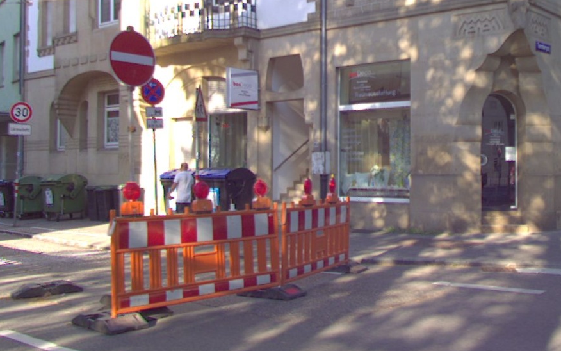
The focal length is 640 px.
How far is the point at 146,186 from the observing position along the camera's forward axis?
65.2ft

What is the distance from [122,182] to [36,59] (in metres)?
7.15

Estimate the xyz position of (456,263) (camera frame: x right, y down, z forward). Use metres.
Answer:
(2.89, 1.41, 10.29)

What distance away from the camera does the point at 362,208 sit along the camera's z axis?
14.9m

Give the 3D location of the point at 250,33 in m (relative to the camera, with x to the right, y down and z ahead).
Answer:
(-0.78, -3.66, 17.03)

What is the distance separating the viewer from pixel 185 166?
64.0 feet

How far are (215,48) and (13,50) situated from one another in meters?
13.1

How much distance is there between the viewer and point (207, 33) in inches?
712

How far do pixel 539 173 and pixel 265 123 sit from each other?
6993 mm

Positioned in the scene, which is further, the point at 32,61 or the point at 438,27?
the point at 32,61

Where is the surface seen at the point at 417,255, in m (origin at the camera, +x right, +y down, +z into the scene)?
(2.48, 1.40, 11.39)

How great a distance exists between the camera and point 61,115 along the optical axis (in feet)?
72.9

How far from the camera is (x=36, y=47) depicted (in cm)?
2463

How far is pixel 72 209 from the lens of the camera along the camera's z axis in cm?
2088

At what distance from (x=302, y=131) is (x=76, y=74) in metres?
8.16

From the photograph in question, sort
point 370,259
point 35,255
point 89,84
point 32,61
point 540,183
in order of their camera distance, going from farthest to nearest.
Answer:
point 32,61, point 89,84, point 35,255, point 540,183, point 370,259

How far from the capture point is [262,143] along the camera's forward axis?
55.4 ft

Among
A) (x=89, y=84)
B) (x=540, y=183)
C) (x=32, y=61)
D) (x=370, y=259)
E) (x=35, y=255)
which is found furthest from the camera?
(x=32, y=61)

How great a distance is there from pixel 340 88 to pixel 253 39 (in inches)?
109

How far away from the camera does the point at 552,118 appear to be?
13206 millimetres

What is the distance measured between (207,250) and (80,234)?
45.1ft

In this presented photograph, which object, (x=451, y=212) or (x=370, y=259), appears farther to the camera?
(x=451, y=212)
